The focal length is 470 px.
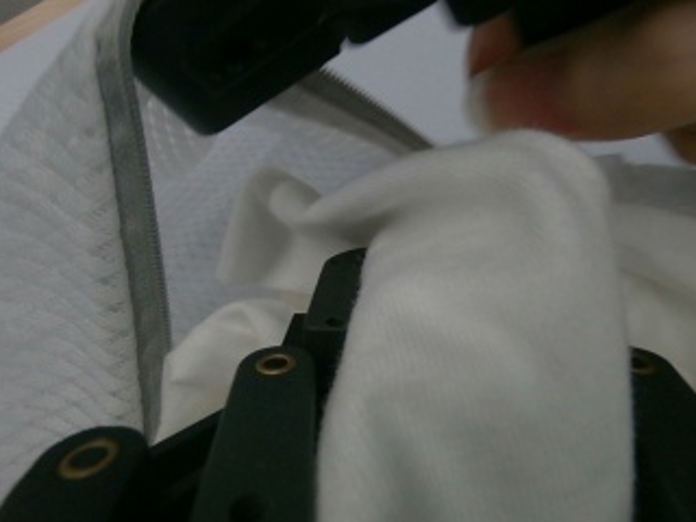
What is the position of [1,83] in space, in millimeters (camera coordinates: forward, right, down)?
(324, -228, -117)

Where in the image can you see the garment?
[481, 349]

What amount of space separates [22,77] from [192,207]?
19.4cm

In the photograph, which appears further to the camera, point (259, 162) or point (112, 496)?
point (259, 162)

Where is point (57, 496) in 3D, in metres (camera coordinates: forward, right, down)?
(0.055, -0.032, 0.026)

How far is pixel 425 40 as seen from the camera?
0.927 ft

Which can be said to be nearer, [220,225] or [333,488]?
[333,488]

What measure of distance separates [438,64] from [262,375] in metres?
0.243

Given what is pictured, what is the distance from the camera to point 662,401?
63 millimetres

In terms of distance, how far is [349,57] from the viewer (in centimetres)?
28.5

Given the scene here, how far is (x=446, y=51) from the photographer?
27.2cm

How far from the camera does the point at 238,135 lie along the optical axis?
0.256 meters

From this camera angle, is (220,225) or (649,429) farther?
(220,225)

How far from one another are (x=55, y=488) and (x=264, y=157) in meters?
0.203

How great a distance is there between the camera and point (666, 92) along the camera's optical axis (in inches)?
3.49

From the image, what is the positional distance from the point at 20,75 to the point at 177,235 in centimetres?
20.6

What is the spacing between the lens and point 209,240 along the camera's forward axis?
0.715 feet

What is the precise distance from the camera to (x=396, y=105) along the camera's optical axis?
25.3 centimetres
